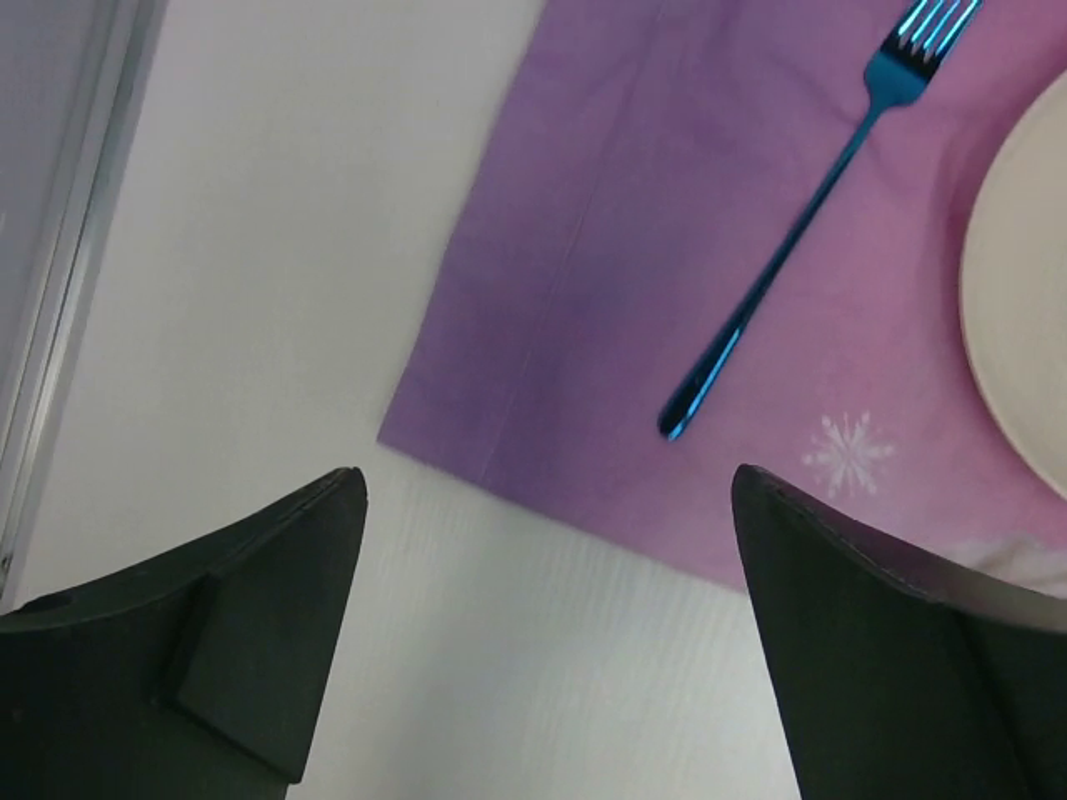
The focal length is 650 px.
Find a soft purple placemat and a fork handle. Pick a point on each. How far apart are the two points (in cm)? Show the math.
Soft purple placemat: at (669, 129), depth: about 26.3 cm
Fork handle: at (691, 392), depth: about 26.5 cm
Gap across the image: about 10.7 cm
Depth gap = 26.5 - 26.3 = 0.2 cm
Straight-line distance = sqrt(gap across the image^2 + depth gap^2) = sqrt(10.7^2 + 0.2^2) = 10.7 cm
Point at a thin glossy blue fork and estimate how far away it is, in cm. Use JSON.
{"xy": [924, 37], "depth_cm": 25.0}
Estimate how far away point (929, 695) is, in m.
0.072
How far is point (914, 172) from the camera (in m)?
0.252
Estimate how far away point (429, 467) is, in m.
0.278
